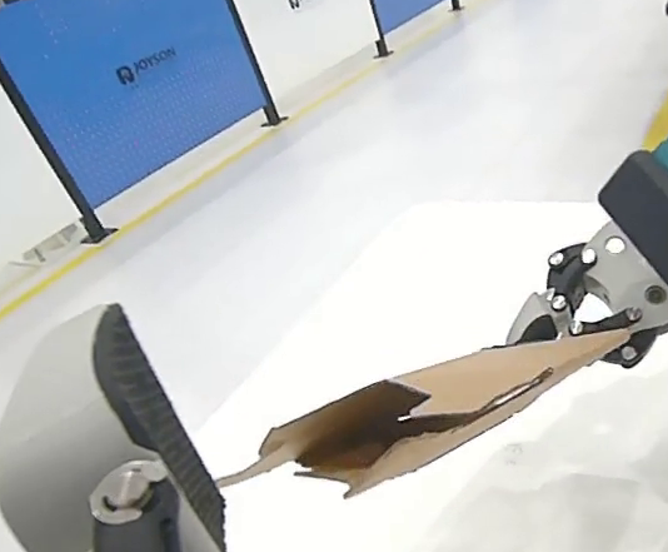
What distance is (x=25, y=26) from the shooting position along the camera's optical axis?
292.2 centimetres

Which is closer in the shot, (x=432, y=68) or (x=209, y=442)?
(x=209, y=442)

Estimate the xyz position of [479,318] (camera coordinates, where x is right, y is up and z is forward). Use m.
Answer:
(0.150, -0.044, 0.613)

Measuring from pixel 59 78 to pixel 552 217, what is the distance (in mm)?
2885

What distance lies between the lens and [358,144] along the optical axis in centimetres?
328.3

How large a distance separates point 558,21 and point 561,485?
4.539 metres

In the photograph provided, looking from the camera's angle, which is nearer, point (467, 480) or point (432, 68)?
point (467, 480)

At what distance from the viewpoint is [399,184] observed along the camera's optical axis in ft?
8.830

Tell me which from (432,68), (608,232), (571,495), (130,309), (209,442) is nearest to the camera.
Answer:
(608,232)

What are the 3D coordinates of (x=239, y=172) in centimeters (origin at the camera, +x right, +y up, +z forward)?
(-49.5, 55.2, 344.2)

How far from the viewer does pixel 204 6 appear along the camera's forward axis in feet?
11.818

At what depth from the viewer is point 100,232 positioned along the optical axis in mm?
3188

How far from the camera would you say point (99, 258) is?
118.50 inches

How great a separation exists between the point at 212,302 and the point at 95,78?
151.4 cm

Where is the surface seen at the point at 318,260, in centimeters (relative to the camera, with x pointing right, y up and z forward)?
(-5.5, 5.4, 232.3)

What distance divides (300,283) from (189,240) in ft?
2.747

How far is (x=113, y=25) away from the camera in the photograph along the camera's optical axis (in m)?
3.223

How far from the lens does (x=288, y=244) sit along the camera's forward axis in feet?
8.298

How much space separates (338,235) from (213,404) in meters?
0.922

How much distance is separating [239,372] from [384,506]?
1.469 m

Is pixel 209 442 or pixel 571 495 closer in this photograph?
pixel 571 495

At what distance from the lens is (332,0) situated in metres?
4.332

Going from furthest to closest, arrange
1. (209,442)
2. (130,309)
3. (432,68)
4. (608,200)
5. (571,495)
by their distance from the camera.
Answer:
(432,68)
(130,309)
(209,442)
(571,495)
(608,200)
